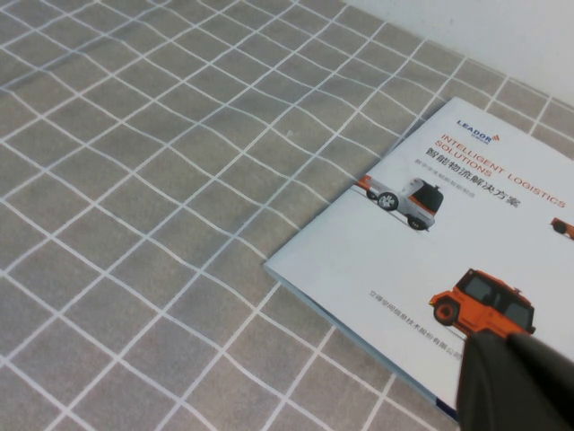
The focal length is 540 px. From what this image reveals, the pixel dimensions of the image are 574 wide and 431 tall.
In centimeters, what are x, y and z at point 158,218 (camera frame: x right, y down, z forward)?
(-9.4, -0.6, 40.3)

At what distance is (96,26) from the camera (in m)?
0.54

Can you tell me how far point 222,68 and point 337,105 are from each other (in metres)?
0.12

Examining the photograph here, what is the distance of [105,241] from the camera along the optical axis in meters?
0.38

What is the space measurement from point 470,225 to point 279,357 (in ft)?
0.64

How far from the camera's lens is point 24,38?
508mm

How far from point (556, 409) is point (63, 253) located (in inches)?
13.64

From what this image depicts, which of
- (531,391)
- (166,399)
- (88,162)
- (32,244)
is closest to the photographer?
(531,391)

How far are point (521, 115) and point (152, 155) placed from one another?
14.53 inches

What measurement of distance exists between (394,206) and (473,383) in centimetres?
33.9

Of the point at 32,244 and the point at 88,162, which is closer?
the point at 32,244

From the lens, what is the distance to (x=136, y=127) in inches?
18.04

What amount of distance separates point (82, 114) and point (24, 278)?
0.16 metres

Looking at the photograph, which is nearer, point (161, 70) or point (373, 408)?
point (373, 408)

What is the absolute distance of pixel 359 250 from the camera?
0.41 metres

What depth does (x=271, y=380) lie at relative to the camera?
0.34 m

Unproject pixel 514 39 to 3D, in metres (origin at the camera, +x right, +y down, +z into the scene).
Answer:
(0.236, -0.194, 0.567)

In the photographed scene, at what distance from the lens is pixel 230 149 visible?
46.0cm

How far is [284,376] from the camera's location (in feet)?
1.12

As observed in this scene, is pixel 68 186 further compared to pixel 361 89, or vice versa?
pixel 361 89

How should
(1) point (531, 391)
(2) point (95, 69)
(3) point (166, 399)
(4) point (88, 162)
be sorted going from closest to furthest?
1. (1) point (531, 391)
2. (3) point (166, 399)
3. (4) point (88, 162)
4. (2) point (95, 69)

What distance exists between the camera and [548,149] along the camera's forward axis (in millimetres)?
518

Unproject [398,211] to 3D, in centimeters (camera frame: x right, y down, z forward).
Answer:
(9.1, -1.3, 43.8)
